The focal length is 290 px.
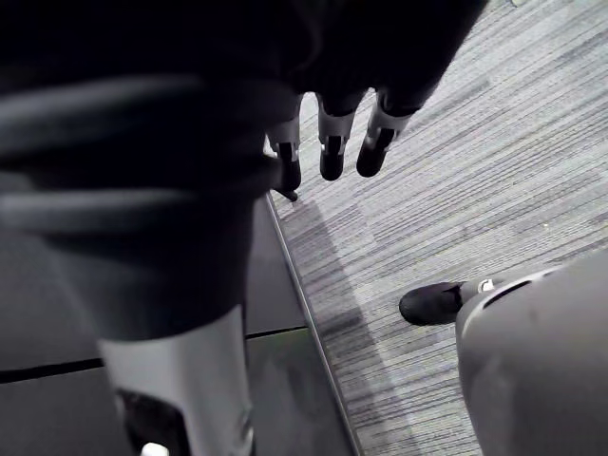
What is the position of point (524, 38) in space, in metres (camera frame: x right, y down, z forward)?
(0.458, -0.396, 0.568)

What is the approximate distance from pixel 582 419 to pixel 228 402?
112 millimetres

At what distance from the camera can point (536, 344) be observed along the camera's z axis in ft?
0.36

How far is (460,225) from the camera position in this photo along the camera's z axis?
565 mm

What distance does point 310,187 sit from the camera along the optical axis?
754 mm

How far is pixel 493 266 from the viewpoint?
20.74 inches

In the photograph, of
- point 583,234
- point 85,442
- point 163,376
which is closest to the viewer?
point 163,376

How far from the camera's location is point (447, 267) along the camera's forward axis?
563mm

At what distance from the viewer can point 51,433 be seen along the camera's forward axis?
4.74 inches

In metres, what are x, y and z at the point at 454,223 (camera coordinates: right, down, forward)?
(0.315, -0.028, 0.571)

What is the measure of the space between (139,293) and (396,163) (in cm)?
66.8

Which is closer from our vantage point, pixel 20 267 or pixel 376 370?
pixel 20 267

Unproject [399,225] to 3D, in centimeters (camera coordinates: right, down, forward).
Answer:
(22.5, -2.6, 62.3)

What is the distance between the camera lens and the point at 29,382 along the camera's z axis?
12.3 cm

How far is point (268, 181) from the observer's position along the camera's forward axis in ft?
0.23

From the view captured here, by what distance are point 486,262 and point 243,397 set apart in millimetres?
576

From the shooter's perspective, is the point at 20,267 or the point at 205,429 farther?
the point at 20,267

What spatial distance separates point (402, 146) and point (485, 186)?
0.19m

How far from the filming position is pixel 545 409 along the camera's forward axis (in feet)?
0.33

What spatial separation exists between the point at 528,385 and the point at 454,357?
500 millimetres

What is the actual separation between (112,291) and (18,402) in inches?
4.24

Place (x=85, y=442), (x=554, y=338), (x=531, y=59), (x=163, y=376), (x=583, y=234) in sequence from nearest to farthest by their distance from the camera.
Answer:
1. (x=163, y=376)
2. (x=554, y=338)
3. (x=85, y=442)
4. (x=583, y=234)
5. (x=531, y=59)

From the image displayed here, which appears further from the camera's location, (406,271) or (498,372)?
(406,271)
